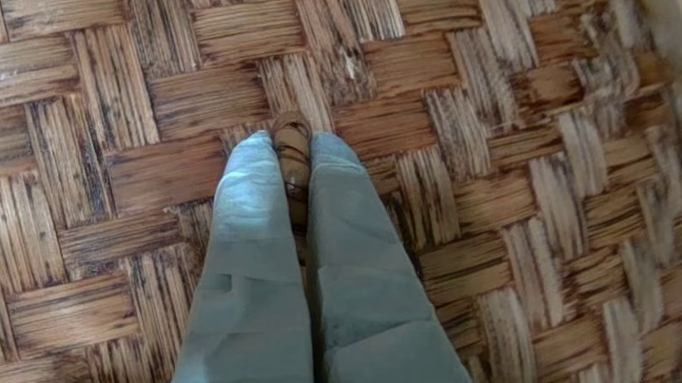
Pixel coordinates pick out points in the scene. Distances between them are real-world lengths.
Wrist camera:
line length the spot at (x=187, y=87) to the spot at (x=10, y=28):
0.046 metres
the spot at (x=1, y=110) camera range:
0.136 metres
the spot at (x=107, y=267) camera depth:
0.140 metres
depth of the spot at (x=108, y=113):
0.144 metres
